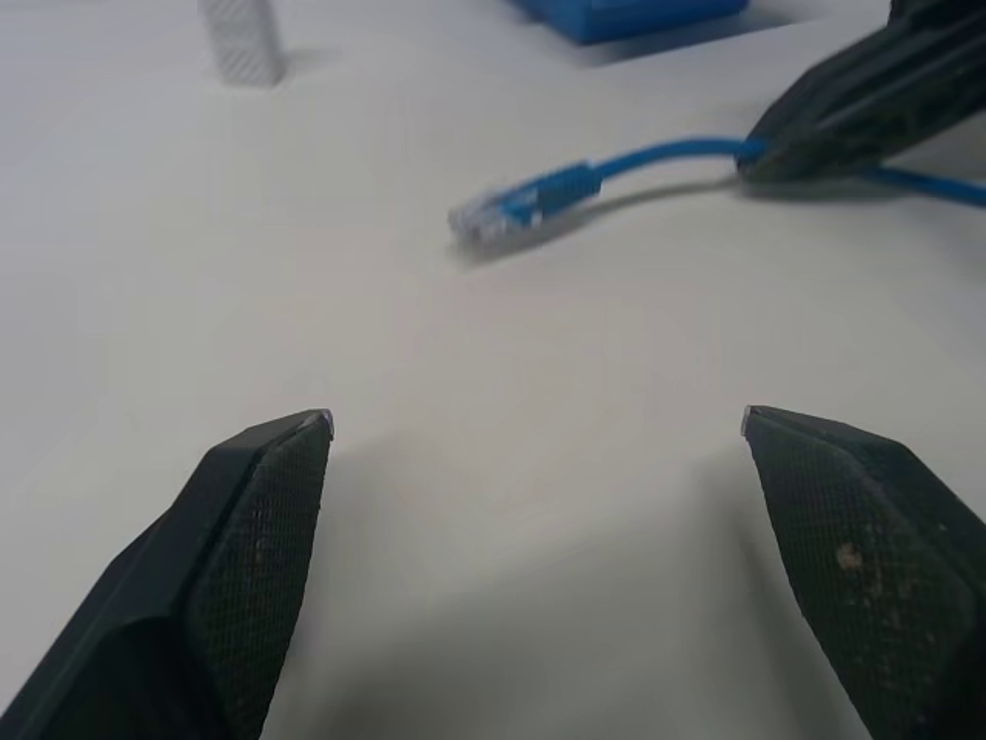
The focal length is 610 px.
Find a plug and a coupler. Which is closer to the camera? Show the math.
Plug: at (503, 215), depth ≈ 15.6 cm
Coupler: at (244, 39), depth ≈ 22.6 cm
Compare the depths: 15.6 < 22.6
Closer: plug
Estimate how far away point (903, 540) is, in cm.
6.3
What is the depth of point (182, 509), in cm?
6.6
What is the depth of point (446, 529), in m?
0.108
